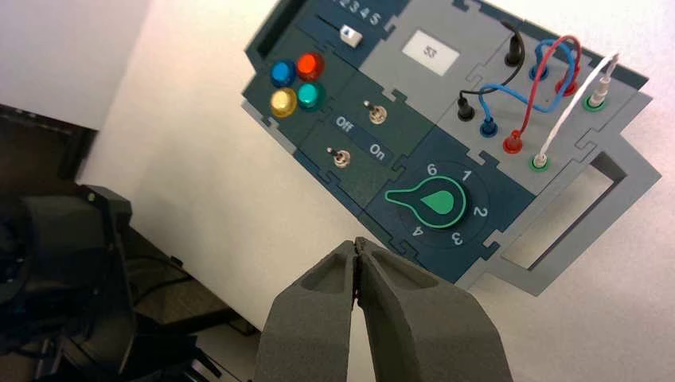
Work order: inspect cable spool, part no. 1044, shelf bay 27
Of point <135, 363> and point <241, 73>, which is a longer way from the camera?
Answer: Point <241, 73>.
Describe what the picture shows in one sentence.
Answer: A gripper is positioned over a pale surface holding a panel with coloured buttons, toggle switches, a slider, a numbered dial and several plugged-in cables.
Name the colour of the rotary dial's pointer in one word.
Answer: Green
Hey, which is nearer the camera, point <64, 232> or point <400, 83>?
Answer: Point <400, 83>.
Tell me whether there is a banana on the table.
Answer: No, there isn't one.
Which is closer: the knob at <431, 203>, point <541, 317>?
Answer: The knob at <431, 203>.
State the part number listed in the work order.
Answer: Part no. 1044
